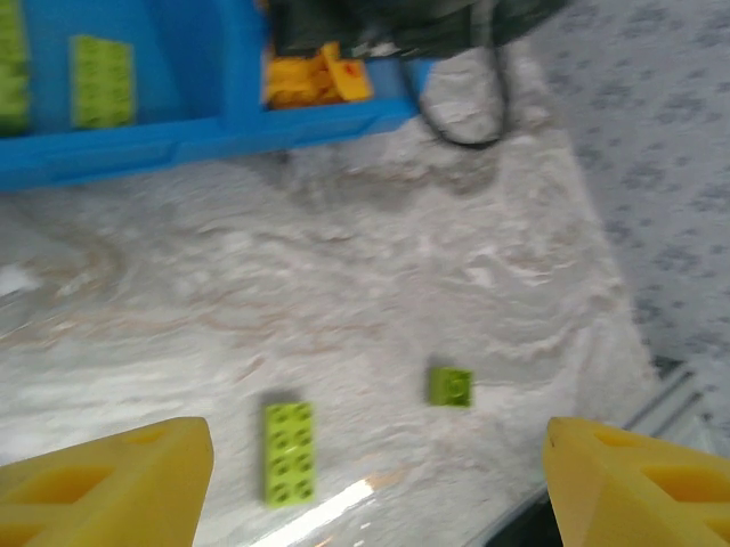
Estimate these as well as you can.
Q: What's the distance from my viewpoint to the small green brick located at x=451, y=386 in inches?
A: 14.5 in
Q: What's the distance from my viewpoint to the long green brick located at x=288, y=450 in inches?
A: 11.5 in
Q: What's the distance from my viewpoint to the point at x=511, y=494 in inches?
A: 15.7 in
Q: What's the distance from my viewpoint to the point at x=510, y=133 in inches?
A: 20.1 in
Q: What's the distance from my viewpoint to the point at x=167, y=321 in inches?
A: 11.5 in
